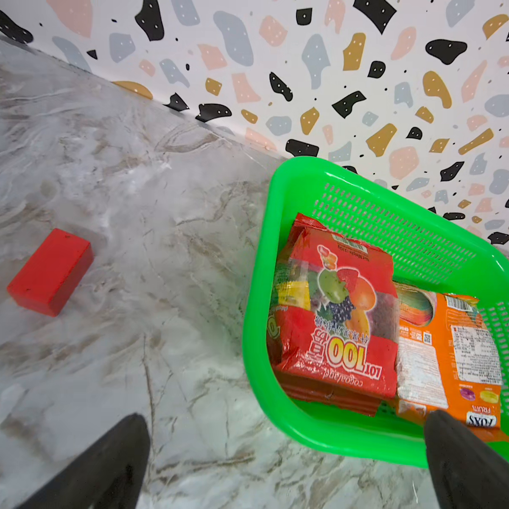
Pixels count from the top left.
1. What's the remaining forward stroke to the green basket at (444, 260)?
30 cm
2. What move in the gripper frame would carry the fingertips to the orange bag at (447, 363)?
right: 18 cm, down: 14 cm, forward: 17 cm
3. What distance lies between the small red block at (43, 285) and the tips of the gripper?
22 cm
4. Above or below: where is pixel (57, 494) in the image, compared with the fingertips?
below
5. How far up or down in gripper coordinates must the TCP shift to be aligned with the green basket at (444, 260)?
down: 9 cm
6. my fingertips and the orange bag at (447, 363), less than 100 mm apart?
no
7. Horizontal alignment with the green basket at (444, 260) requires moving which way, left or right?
right
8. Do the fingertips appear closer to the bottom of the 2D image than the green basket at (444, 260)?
yes
